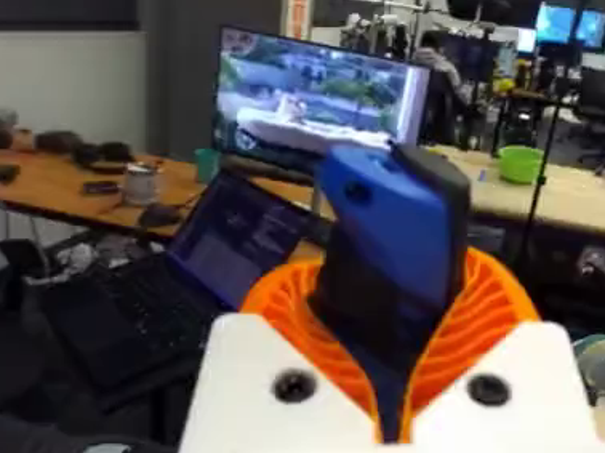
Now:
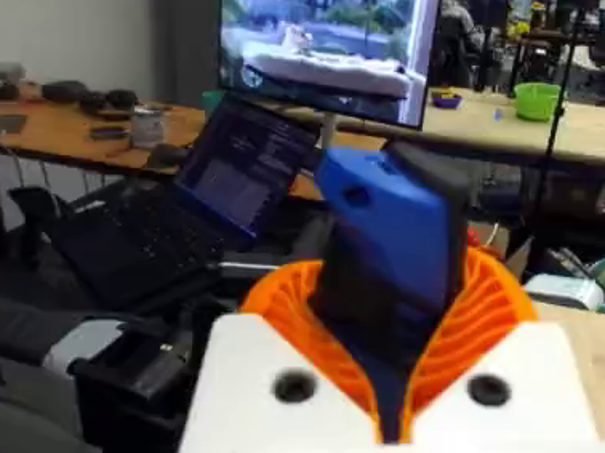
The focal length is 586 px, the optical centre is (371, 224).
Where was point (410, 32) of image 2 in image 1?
[400, 108]
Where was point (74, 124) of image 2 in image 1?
[66, 176]
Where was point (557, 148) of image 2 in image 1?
[539, 214]
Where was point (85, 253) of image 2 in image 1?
[78, 329]
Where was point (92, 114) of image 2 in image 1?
[83, 166]
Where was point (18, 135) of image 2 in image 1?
[10, 187]
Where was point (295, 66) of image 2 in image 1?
[288, 133]
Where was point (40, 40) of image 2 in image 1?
[36, 86]
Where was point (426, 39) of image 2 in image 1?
[416, 113]
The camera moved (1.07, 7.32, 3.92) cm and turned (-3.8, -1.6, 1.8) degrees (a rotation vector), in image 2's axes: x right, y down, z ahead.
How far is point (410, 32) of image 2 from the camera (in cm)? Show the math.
Same point in image 1: (400, 108)
Lens distortion: small
With the camera's turn undone = (400, 108) rotated by (3.8, 1.6, -1.8) degrees = (413, 66)
Disparity in y = 66 − 32 = 34 px
Pixels from centre = 66 − 224 = -158 px
Depth = (focal length × move down − pixels from centre × move ahead) ÷ disparity = (586 × 7.32 − (-158) × 3.92) ÷ 34 = (4289.52 − (-619.36)) ÷ 34 = 4908.88 ÷ 34 = 144.4 cm
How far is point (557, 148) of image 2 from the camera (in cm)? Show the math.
Same point in image 1: (539, 214)
Lens distortion: small
With the camera's turn undone = (539, 214) rotated by (3.8, 1.6, -1.8) degrees = (556, 169)
Disparity in y = 169 − 148 = 21 px
Pixels from centre = 169 − 224 = -55 px
Depth = (focal length × move down − pixels from centre × move ahead) ÷ disparity = (586 × 7.32 − (-55) × 3.92) ÷ 21 = (4289.52 − (-215.6)) ÷ 21 = 4505.12 ÷ 21 = 214.5 cm
